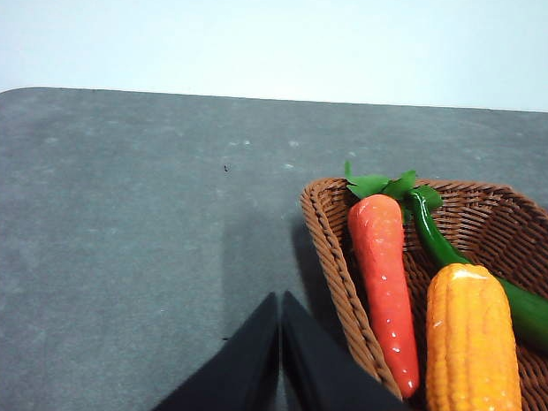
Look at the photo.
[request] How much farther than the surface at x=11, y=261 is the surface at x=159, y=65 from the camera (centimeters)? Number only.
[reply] 37.9
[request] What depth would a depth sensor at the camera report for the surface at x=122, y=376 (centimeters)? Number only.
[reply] 24.2
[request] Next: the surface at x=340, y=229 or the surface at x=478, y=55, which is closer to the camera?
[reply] surface at x=340, y=229
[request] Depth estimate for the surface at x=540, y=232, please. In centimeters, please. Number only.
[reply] 31.2
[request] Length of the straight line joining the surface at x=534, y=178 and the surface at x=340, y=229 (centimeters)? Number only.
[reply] 35.8
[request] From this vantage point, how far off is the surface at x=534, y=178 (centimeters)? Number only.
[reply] 53.2
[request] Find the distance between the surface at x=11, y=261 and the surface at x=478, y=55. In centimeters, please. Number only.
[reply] 79.4
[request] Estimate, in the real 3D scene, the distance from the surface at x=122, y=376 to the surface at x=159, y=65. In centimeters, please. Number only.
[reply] 57.9
